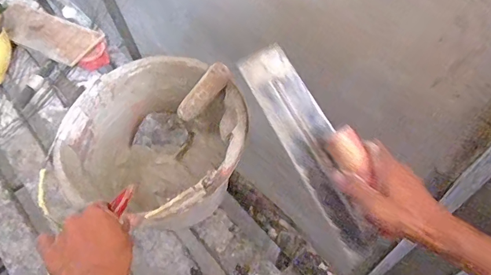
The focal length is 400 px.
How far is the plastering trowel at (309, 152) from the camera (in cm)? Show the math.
Edge pixels: (255, 51), (368, 248)
Actual span ~ 29.0 cm
Span in the image = sqrt((368 - 255)**2 + (248 - 51)**2) = 227 px
Depth = focal length * actual span / span in the image = 400 * 29.0 / 227 = 51.1 cm
